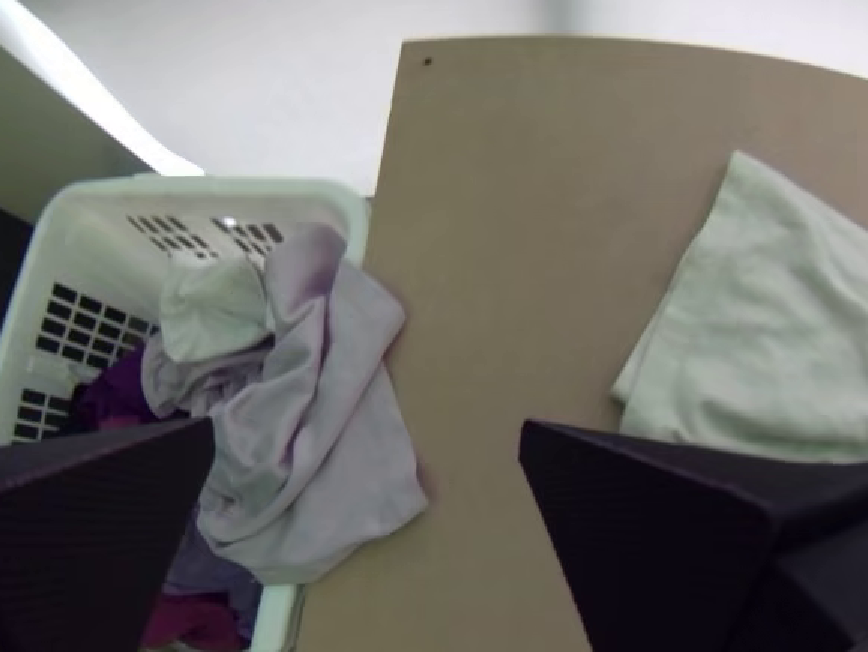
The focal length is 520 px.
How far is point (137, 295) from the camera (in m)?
0.611
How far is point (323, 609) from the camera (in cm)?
27.7
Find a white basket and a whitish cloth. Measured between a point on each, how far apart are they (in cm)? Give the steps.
White basket: at (117, 223), depth ≈ 52.4 cm
Whitish cloth: at (213, 295), depth ≈ 48.7 cm
Gap in the image plane ≈ 15.1 cm
Depth gap = 52.4 - 48.7 = 3.7 cm
Straight-line distance = √(gap in the image plane² + depth gap²) = √(15.1² + 3.7²) = 15.5 cm
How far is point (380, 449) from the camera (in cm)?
29.1
